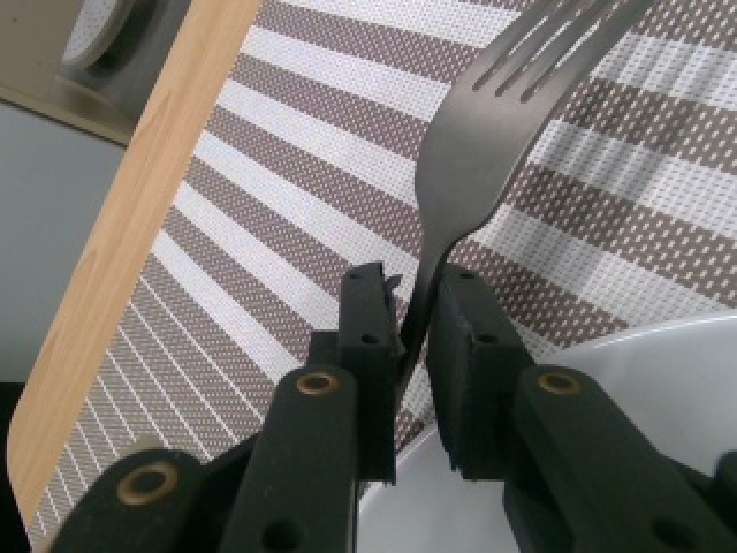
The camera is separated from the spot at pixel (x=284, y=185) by 6.7 inches.
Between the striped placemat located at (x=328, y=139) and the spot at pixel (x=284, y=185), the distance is 0.9 inches.
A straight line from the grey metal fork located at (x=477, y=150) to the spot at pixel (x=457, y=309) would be 1.1 inches long.
